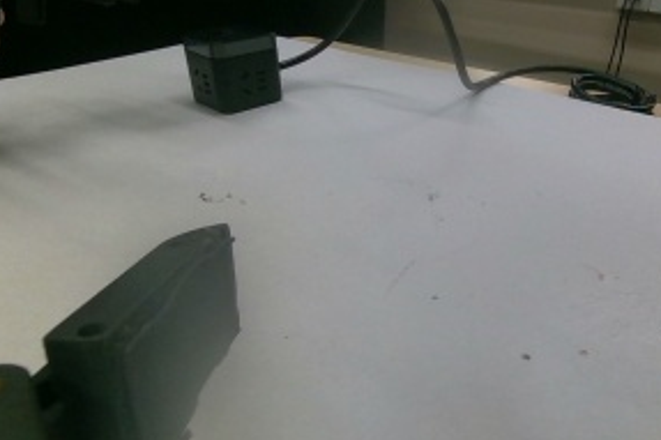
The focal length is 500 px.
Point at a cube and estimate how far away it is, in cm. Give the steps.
Position in the image: (231, 70)
Edge pixels: (190, 76), (277, 65)
Span in pixels = √((277 - 190)² + (76 - 65)²) = 88 px
True span ≈ 7.1 cm
Depth = focal length × true span / span in pixels = 500 × 7.1 / 88 = 40.3 cm
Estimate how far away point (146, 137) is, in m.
0.361
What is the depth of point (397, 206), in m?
0.281
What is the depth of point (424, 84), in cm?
47.1
